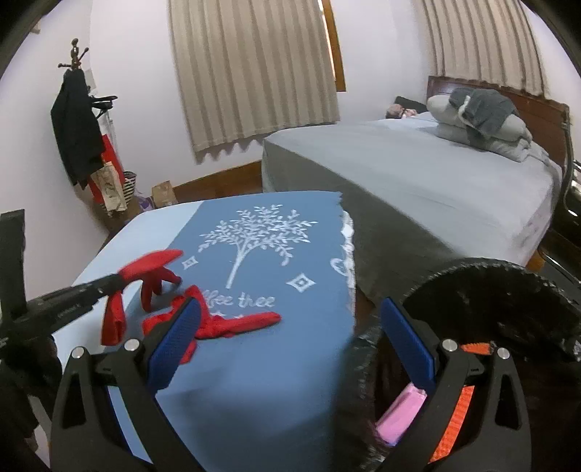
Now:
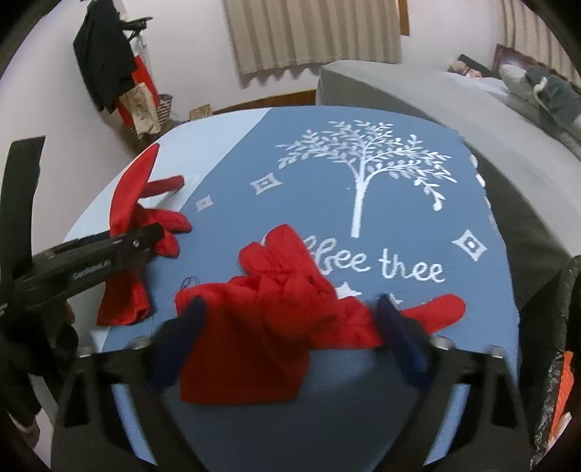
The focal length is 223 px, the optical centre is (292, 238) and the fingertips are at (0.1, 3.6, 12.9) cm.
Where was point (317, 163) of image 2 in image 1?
[220, 246]
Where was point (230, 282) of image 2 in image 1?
[162, 313]
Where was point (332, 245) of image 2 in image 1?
[216, 293]
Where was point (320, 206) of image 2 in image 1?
[214, 273]
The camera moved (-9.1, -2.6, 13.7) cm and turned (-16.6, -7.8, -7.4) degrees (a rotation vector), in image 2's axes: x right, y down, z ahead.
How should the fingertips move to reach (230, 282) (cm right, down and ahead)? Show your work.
Same point in image 1: (162, 313)
Lens distortion: too large to triangulate
Depth by eye ≈ 13.6 cm
Right of the camera ≈ -4.0 cm
Down from the camera ≈ 2.8 cm
From the fingertips = (right, down, depth) - fingertips = (-4.0, 2.8, 13.6) - (0.1, 3.6, 12.9) = (-4.1, -0.8, 0.7) cm
Between the fingers? maybe
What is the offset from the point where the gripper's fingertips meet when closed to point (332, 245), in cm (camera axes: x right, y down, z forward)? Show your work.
Same point in image 1: (216, 293)
Lens distortion: too large to triangulate
Depth by eye ≈ 15.5 cm
Right of the camera = (x - centre x) × depth / focal length = (332 - 292) × 15.5 / 223 = 2.8 cm
Down from the camera = (y - centre y) × depth / focal length = (245 - 238) × 15.5 / 223 = 0.5 cm
From the fingertips = (right, down, depth) - fingertips = (2.8, 0.5, 15.5) - (0.1, 3.6, 12.9) = (2.7, -3.1, 2.6) cm
Between the fingers? no
